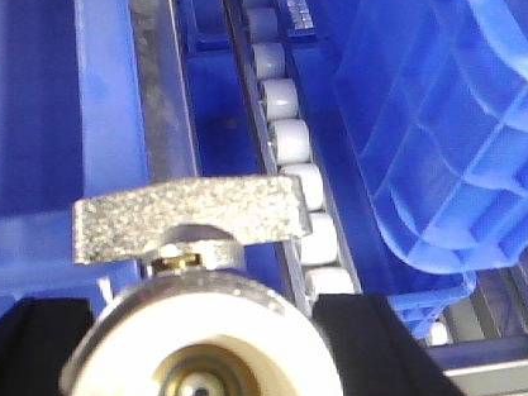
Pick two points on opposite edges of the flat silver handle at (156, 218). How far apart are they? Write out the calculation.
True size ≈ 4.4 cm
Edge pixels: (72, 229), (304, 201)
Size in the image = √((304 - 72)² + (229 - 201)²) = 234 px
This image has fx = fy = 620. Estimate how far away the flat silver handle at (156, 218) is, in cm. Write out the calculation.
Depth = focal length · true size / size in the image = 620 · 4.4 / 234 = 11.7 cm
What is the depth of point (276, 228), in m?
0.118
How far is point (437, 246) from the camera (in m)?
0.327
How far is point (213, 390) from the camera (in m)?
0.091
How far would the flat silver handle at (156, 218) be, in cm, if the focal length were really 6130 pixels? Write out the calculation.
Depth = focal length · true size / size in the image = 6130 · 4.4 / 234 = 115.3 cm
